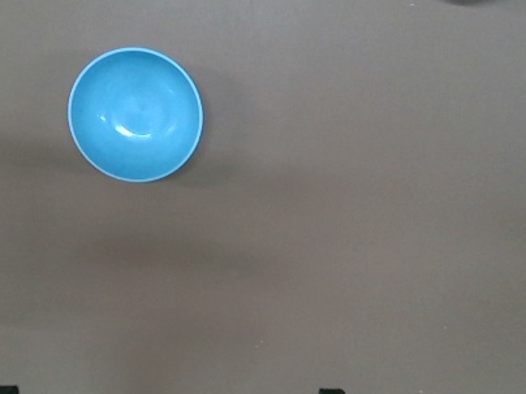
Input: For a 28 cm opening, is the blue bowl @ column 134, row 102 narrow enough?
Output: yes
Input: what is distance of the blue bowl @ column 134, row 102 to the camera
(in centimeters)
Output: Roughly 54.5 cm from the viewpoint.
